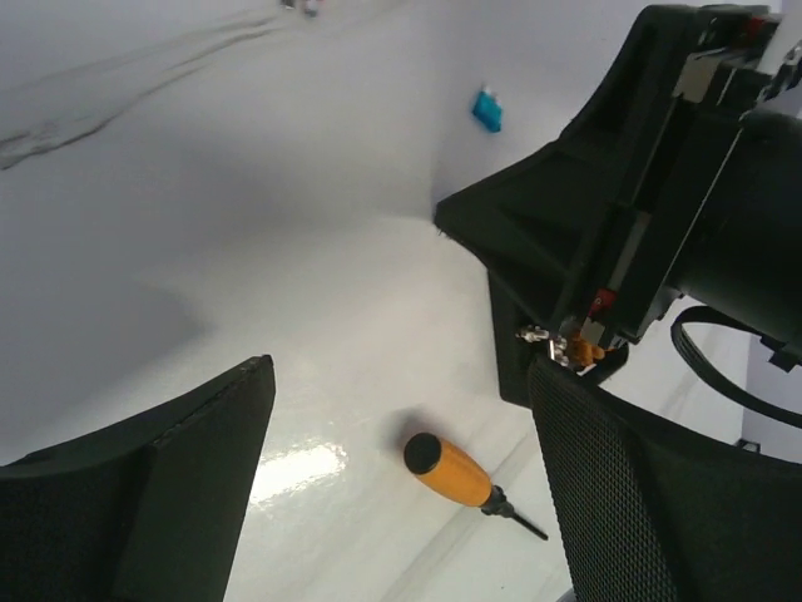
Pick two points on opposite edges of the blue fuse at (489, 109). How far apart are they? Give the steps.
Actual span ≈ 1.7 cm
Edge pixels: (476, 96), (500, 120)
Apparent span = √((500 − 476)² + (120 − 96)²) = 34 px
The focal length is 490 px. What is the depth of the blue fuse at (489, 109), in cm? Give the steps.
Depth = focal length × actual span ÷ apparent span = 490 × 1.7 ÷ 34 = 24.5 cm
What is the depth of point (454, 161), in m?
0.231
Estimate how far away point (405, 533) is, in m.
0.232
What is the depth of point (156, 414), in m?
0.097
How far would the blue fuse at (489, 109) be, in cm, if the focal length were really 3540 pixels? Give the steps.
Depth = focal length × actual span ÷ apparent span = 3540 × 1.7 ÷ 34 = 177.0 cm
